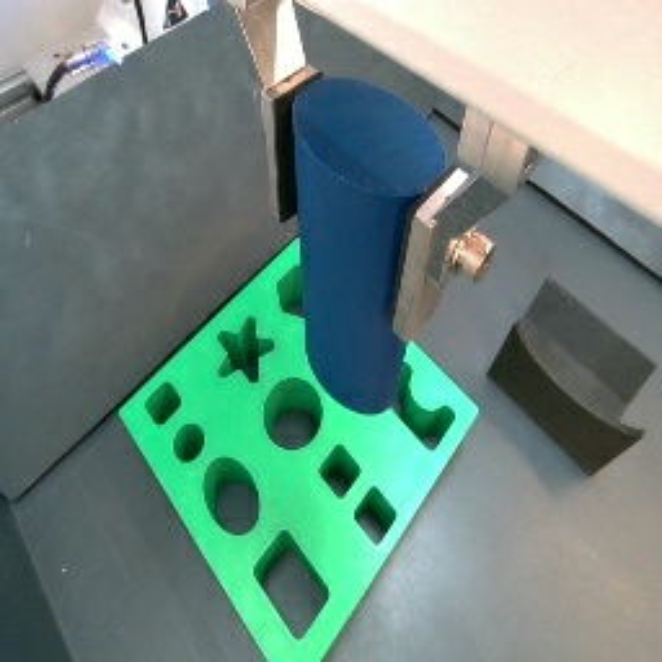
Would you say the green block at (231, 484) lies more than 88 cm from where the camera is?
no
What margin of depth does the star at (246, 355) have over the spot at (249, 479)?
6.8 cm
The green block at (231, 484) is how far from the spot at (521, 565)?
26.8 cm
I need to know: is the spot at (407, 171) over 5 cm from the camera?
yes
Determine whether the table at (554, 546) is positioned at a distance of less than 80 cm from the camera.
yes
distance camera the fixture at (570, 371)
43.1 cm
